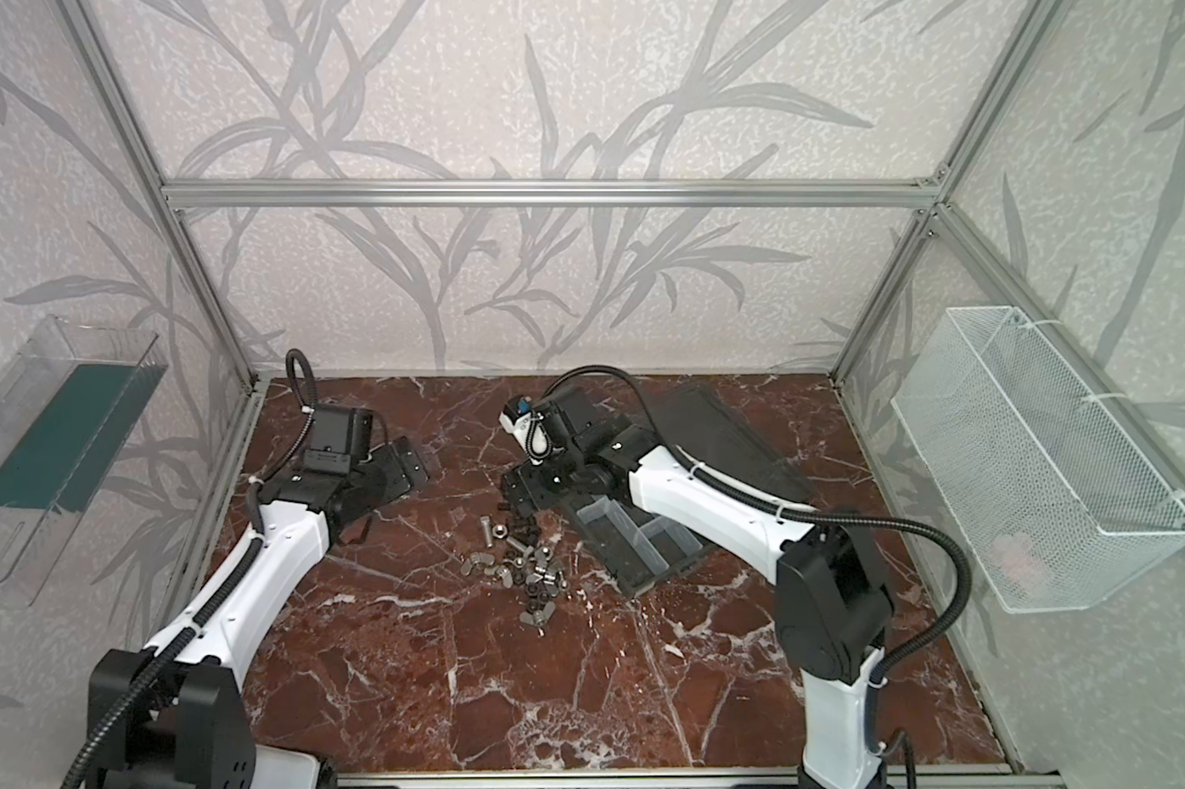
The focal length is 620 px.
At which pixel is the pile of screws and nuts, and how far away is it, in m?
(519, 559), 0.969 m
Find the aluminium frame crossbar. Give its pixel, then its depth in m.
(211, 190), 0.962 m
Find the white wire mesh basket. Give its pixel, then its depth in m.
(1078, 528), 0.615 m
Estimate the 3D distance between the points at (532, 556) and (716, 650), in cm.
29.7
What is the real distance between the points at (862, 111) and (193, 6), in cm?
91.6
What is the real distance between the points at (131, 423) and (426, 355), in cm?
59.8
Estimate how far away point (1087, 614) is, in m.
0.740
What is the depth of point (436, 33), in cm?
81.8
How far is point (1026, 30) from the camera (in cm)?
79.2
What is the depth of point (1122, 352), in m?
0.707
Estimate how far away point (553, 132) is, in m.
0.921
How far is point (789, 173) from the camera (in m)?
0.972
